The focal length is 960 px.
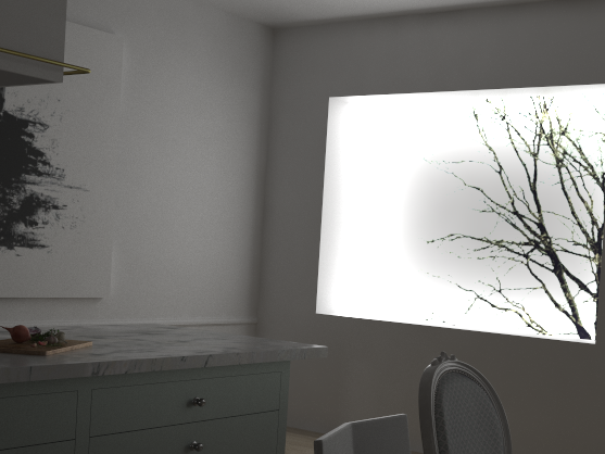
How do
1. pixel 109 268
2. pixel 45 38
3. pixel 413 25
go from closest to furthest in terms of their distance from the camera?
pixel 45 38
pixel 109 268
pixel 413 25

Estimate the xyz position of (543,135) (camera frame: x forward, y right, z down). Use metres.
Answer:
(5.22, 1.32, -0.50)

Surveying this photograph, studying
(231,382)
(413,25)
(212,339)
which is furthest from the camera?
(413,25)

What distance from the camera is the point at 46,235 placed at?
4715mm

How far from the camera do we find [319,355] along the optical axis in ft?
10.7

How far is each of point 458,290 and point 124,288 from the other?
1.86 m

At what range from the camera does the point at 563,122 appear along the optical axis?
5.15 m

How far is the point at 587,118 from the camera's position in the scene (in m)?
5.07

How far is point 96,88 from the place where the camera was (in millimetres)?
4920

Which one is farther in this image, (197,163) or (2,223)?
(197,163)

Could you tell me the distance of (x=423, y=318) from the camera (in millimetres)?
5641

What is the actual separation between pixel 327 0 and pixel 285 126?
3.04ft

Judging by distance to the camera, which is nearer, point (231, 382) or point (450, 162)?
point (231, 382)

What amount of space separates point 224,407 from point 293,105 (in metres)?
3.08

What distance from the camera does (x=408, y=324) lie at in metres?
5.22

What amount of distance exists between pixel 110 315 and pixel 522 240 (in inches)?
88.4

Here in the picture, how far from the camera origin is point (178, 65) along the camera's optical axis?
5387mm

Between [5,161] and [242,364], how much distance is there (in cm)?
198

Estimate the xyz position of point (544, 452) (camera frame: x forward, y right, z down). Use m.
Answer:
(4.66, 1.20, 1.12)

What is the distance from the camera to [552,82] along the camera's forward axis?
4.77 m

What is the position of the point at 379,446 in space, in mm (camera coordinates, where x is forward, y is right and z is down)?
(1772, 143, 411)

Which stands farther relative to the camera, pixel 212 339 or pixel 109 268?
pixel 109 268

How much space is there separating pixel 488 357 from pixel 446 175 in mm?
1211
